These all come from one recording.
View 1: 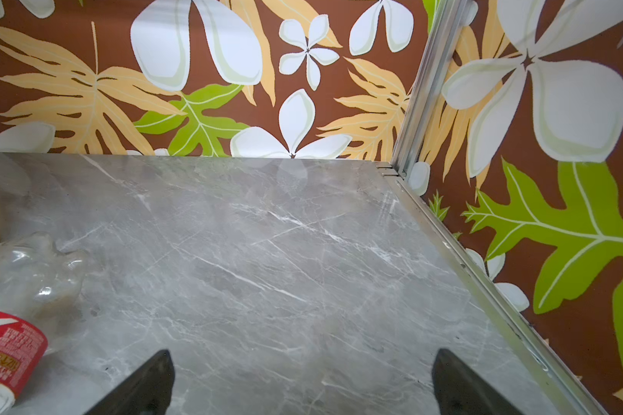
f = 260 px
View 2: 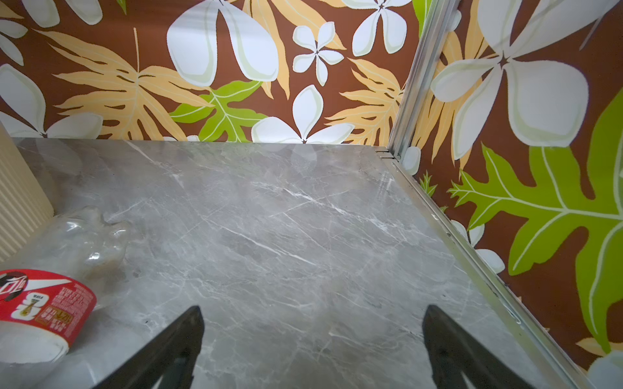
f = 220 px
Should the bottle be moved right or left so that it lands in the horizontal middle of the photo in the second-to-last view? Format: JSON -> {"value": "right"}
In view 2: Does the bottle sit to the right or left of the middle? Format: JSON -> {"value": "left"}
